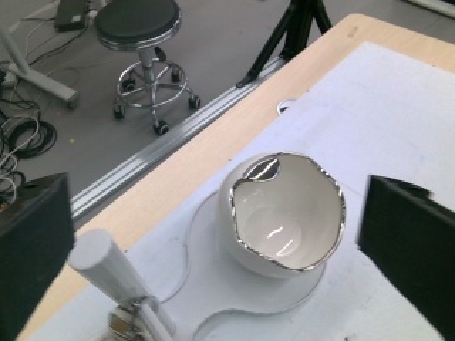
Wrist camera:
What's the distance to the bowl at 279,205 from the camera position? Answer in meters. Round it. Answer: 0.38 m
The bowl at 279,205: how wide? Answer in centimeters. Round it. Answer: 13 cm
